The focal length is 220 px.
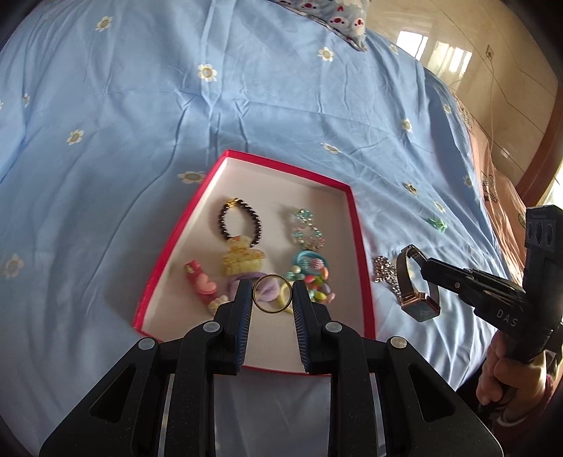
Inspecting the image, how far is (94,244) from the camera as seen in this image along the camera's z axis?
0.185 meters

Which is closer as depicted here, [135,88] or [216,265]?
[216,265]

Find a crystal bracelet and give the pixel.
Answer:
(305, 228)

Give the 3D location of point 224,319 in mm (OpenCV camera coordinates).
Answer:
(-20, 38, 87)

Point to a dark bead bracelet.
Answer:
[240, 220]

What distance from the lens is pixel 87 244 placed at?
0.184m

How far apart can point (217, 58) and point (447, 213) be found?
68.7 cm

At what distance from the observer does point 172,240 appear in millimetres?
194

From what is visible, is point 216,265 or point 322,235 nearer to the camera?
point 216,265

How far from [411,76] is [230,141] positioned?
2.288ft

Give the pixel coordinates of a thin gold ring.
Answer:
(273, 308)

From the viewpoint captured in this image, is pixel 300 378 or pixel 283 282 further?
pixel 283 282

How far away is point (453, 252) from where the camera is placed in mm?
332

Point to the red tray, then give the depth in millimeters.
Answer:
(362, 260), 246 millimeters

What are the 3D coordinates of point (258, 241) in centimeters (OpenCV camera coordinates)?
(-1.5, 1.2, 25.0)

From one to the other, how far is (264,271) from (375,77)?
647mm

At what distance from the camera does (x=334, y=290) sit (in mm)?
230

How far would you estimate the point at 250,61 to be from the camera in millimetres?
389

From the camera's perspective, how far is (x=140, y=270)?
0.603ft

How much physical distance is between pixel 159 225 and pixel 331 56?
0.590m

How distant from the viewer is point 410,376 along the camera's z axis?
0.047 metres
